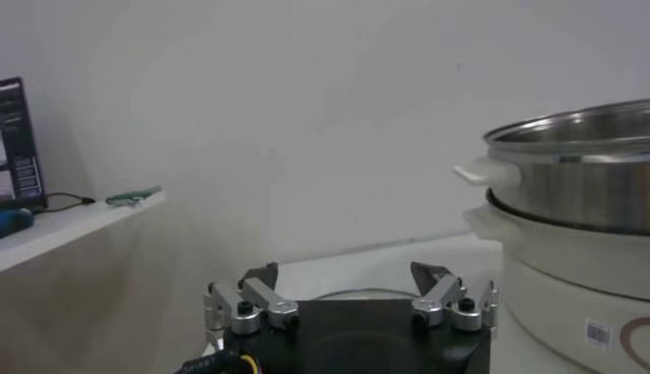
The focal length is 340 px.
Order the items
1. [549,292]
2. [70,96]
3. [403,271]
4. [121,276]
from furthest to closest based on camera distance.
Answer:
[121,276], [70,96], [403,271], [549,292]

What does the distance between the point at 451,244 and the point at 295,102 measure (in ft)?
1.35

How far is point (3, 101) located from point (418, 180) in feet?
2.74

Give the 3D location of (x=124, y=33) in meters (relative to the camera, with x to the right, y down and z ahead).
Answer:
(-0.402, -0.319, 0.665)

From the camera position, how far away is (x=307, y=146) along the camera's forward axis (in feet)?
2.22

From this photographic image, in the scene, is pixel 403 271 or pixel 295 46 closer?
pixel 403 271

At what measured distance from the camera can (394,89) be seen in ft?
2.08

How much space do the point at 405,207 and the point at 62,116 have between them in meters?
0.76

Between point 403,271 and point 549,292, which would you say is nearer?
point 549,292

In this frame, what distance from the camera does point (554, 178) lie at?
0.933ft

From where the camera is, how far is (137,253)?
2.527ft

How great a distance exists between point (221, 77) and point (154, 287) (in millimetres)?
505

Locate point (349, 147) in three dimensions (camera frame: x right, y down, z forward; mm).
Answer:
(49, -89, 668)

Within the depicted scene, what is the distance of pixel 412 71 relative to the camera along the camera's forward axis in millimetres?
624

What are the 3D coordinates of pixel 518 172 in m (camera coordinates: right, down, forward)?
(0.183, -0.019, 0.316)

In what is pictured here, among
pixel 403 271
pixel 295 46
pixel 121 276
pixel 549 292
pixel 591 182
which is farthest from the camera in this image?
pixel 121 276

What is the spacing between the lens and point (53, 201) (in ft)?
2.42

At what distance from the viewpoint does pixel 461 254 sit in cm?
59.2

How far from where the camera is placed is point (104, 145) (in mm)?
723

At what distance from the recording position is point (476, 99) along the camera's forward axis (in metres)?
0.62

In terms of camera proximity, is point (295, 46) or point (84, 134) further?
point (84, 134)

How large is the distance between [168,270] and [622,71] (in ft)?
3.24

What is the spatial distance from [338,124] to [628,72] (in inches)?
20.37
